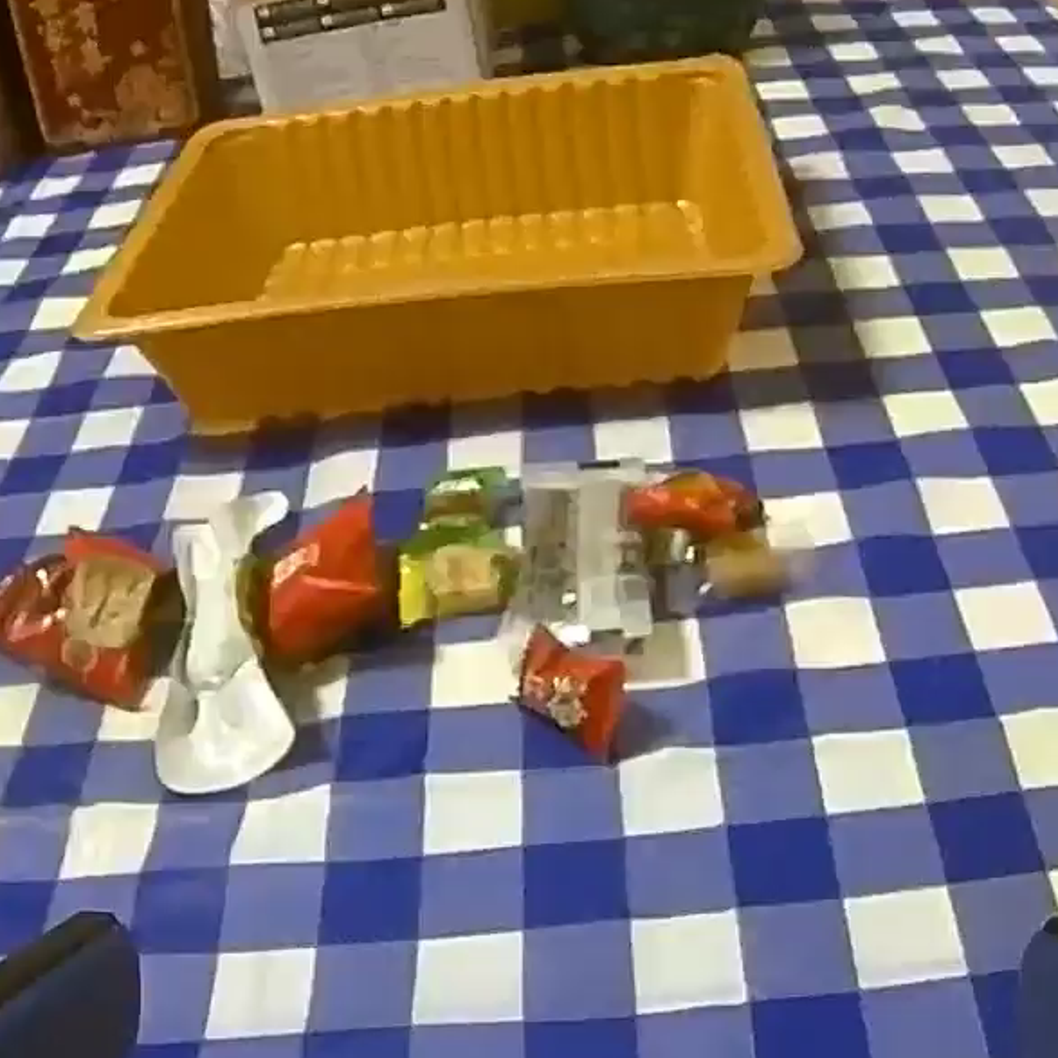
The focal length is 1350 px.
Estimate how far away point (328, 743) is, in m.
0.398
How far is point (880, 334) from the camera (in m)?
0.536
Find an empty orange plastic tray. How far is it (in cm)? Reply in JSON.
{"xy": [460, 341], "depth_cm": 49.8}
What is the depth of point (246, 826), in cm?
37.6
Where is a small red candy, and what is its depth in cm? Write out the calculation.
Pixel: (572, 693)
Edge pixels: (516, 675), (623, 712)
Apparent span = sqrt((623 - 516)^2 + (712 - 675)^2) = 113 px
True span: about 3.3 cm
Distance = focal length * true span / apparent span = 1350 * 3.3 / 113 = 39.4 cm
